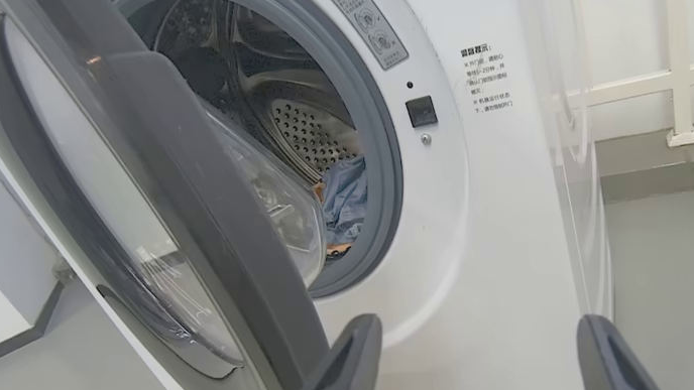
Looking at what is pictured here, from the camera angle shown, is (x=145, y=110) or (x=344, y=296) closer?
(x=145, y=110)

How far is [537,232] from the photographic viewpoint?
36.0 centimetres

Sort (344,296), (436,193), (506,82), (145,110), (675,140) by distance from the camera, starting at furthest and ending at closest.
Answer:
(675,140) > (344,296) > (436,193) > (506,82) > (145,110)

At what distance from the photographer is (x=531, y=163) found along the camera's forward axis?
34.0 centimetres

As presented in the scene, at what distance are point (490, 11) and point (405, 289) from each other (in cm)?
25.9

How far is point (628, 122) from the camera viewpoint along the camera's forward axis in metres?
1.011

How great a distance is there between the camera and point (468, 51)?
329 mm

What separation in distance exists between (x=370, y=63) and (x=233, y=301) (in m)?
0.224

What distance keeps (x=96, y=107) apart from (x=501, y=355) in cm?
36.5

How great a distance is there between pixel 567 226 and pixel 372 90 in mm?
185

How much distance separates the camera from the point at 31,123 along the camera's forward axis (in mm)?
512

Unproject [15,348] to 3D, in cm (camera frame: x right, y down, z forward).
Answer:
(-97.8, 46.7, 165.9)

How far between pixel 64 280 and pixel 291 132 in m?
1.473

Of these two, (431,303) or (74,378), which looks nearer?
(431,303)

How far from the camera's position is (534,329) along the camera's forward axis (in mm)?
399

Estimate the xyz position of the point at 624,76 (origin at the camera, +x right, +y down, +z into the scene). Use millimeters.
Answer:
(593, -263, 985)

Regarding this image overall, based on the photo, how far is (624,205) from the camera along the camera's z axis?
99.2 centimetres

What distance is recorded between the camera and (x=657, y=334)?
0.612 m

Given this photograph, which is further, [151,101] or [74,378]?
[74,378]

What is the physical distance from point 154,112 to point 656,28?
1043mm

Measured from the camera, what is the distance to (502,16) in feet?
1.018

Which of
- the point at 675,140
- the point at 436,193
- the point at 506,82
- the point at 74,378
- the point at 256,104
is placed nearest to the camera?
the point at 506,82

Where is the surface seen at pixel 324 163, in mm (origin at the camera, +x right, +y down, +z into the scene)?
(-29, -44, 772)
